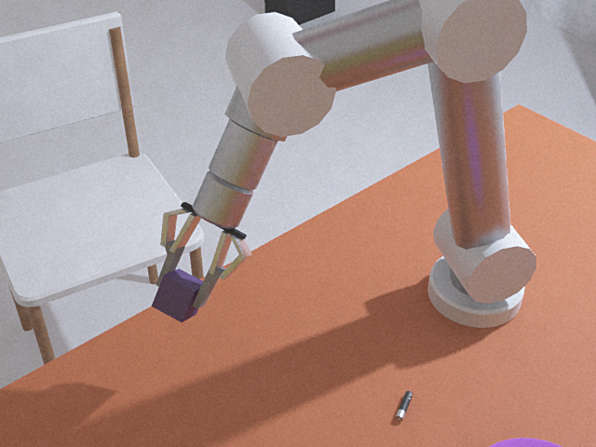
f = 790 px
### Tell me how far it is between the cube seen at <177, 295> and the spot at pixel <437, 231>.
396 mm

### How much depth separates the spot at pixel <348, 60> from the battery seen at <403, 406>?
139 mm

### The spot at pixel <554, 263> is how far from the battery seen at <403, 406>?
393 mm

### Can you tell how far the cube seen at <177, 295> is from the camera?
987 mm

